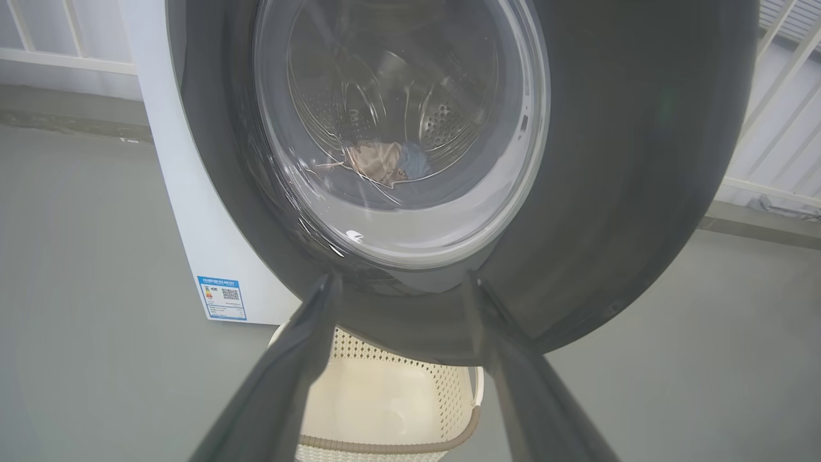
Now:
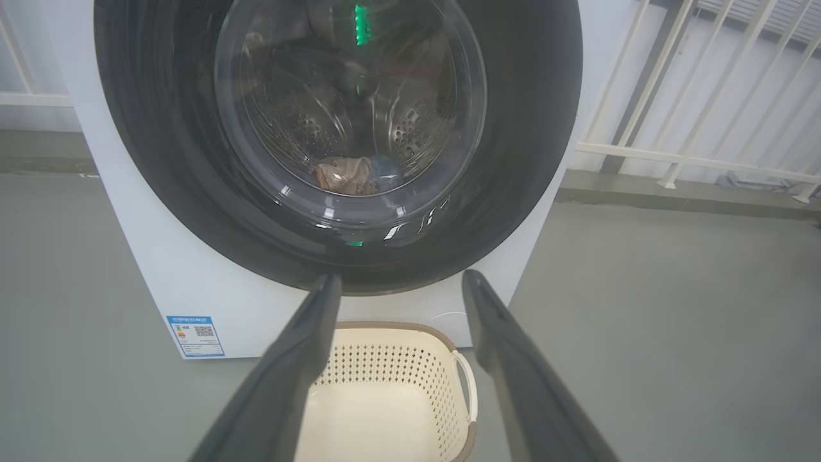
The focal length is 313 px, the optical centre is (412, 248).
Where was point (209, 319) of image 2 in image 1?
[236, 283]
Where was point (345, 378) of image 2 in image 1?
[356, 354]
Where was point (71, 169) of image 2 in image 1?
[113, 132]
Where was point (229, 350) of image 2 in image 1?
[250, 315]
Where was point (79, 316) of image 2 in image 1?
[115, 270]
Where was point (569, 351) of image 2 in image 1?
[577, 354]
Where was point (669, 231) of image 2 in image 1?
[693, 249]
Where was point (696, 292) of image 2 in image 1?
[713, 313]
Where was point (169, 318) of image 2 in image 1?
[200, 278]
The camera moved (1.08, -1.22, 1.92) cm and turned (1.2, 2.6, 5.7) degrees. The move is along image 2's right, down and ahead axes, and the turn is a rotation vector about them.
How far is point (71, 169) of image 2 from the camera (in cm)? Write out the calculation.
Match in image 1: (113, 132)
Lens distortion: too large to triangulate
Depth ≈ 99.6 cm
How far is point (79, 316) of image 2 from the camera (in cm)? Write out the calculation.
Match in image 1: (115, 270)
Lens distortion: too large to triangulate
Depth ≈ 60.9 cm
